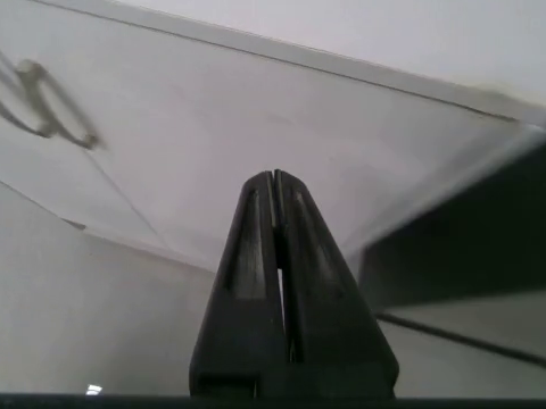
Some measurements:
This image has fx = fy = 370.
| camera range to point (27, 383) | 96 cm. |
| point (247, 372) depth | 8 cm. |
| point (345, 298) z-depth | 10 cm. |
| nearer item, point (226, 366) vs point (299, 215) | Point (226, 366). |
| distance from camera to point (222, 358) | 8 cm. |
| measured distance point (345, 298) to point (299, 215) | 3 cm. |
